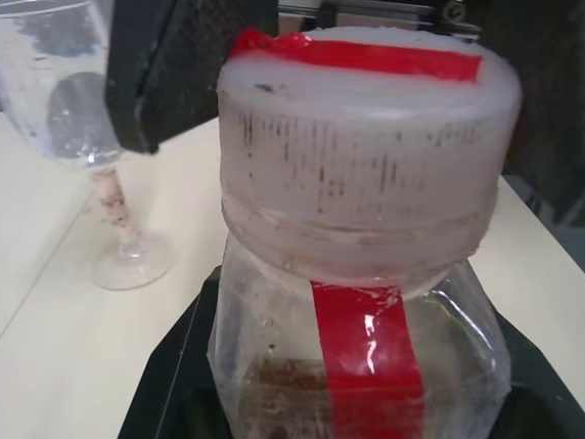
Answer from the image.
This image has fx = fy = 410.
Question: Is the spot at x=51, y=228 in front of the spot at x=134, y=283, as seen from the camera?
Answer: No.

Question: Could you estimate how far the spot at x=93, y=331 is from the camera, in mm?
Answer: The spot at x=93, y=331 appears at a camera distance of 266 millimetres.

Question: What's the spatial distance between the spot at x=57, y=124 and the spot at x=134, y=283, in mm?
Answer: The distance from the spot at x=57, y=124 to the spot at x=134, y=283 is 126 millimetres.

Question: Compute the norm of the vector from the spot at x=376, y=310 to the spot at x=51, y=228. (in mm)
Answer: The distance from the spot at x=376, y=310 to the spot at x=51, y=228 is 377 millimetres.

Question: In terms of distance from the camera, does the spot at x=21, y=430 exceed the spot at x=376, y=310?
Answer: Yes.

Question: Looking at this photo, what's the depth of the spot at x=84, y=330, in mm?
Answer: The estimated depth of the spot at x=84, y=330 from the camera is 267 millimetres.

Question: Say the depth of the spot at x=57, y=124. (in mm)
Answer: Looking through the camera, the spot at x=57, y=124 is about 221 millimetres away.

